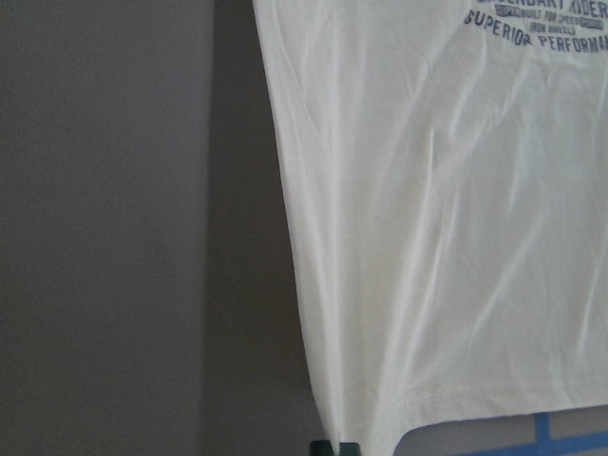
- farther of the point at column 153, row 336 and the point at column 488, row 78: The point at column 488, row 78.
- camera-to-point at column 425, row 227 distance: 0.25 m.
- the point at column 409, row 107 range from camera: 0.26 m.
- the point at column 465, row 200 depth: 0.26 m.
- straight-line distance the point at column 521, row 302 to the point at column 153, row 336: 0.21 m.
